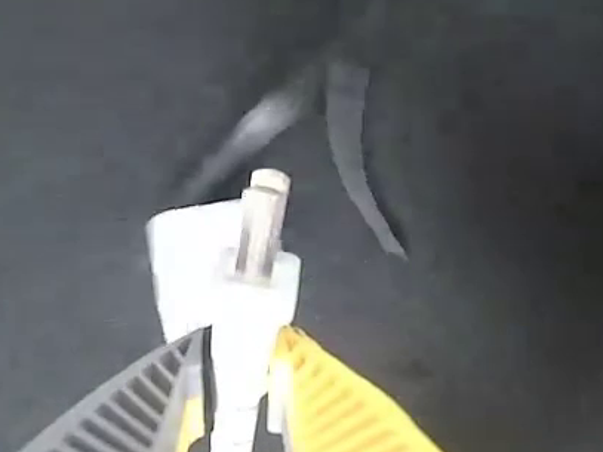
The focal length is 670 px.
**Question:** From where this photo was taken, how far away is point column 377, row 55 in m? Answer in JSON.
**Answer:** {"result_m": 0.186}

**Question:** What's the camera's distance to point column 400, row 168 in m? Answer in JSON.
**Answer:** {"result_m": 0.200}

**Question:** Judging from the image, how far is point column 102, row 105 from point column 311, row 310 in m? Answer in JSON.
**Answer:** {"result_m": 0.091}

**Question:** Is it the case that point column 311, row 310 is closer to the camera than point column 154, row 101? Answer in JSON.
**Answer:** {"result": false}

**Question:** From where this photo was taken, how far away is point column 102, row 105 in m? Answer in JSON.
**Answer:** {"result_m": 0.186}

